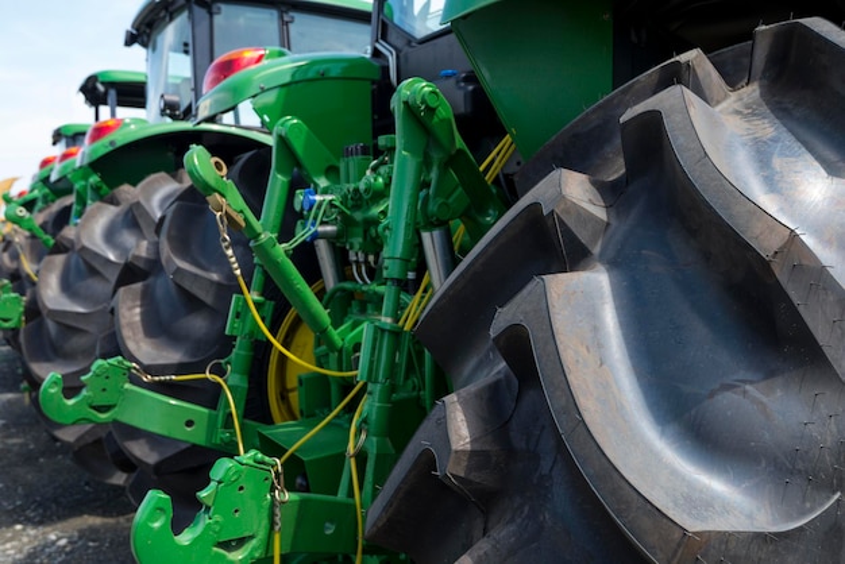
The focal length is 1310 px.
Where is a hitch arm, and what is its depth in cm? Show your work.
Position in the image: (135, 408)
Edges: (41, 386), (254, 437)
Size in the image = sqrt((254 - 41)^2 + (437 - 386)^2) = 219 px
Actual size: about 57.8 cm
Distance = focal length * actual size / size in the image = 1310 * 57.8 / 219 = 345.7 cm
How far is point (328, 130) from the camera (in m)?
3.832
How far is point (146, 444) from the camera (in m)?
3.803
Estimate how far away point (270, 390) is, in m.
3.820
